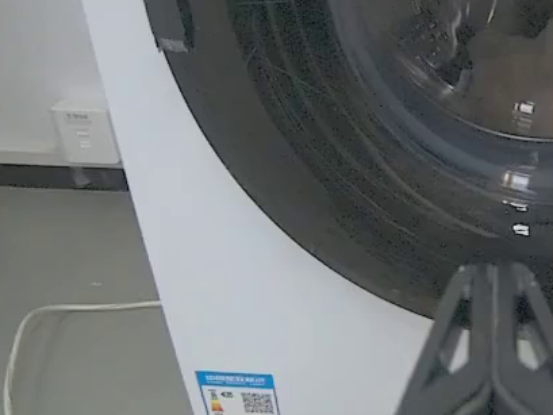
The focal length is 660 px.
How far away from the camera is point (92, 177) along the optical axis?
1.23m

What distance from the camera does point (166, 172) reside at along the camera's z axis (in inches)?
20.41

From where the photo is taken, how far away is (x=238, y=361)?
1.939ft

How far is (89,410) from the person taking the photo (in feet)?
2.58

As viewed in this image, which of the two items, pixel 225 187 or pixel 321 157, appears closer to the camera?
pixel 321 157

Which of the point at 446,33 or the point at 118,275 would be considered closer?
the point at 446,33

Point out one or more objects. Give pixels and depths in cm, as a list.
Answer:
- door [264,112]: 44.1 cm

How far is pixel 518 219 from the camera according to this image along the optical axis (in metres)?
0.43

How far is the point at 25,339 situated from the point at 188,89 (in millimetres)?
574

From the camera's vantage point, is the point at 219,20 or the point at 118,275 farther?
the point at 118,275

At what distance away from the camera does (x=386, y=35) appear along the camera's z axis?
452 millimetres

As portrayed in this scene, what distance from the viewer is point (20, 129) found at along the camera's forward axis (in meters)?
1.25

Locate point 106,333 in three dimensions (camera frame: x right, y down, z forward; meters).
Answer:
(-0.199, 0.157, 0.900)

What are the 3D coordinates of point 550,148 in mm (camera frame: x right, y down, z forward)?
(196, -48, 457)

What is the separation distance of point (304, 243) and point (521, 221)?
15.1 cm

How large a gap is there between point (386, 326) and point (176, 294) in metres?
0.17

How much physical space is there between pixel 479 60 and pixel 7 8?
2.908 feet

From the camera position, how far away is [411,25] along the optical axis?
0.45 m
